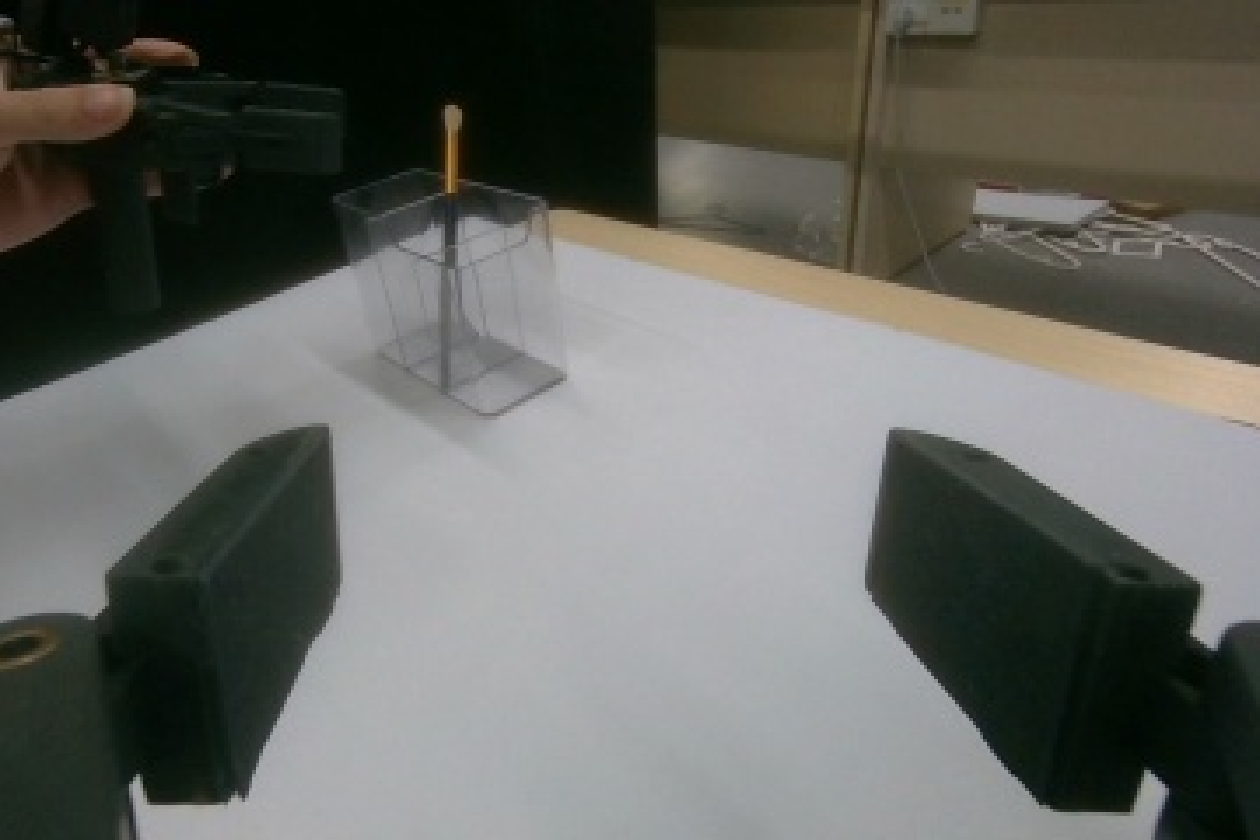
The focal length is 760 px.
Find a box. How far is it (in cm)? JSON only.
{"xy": [470, 299], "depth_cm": 36.8}
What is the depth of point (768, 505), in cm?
32.5
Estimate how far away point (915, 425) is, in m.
0.36
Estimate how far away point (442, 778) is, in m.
0.24
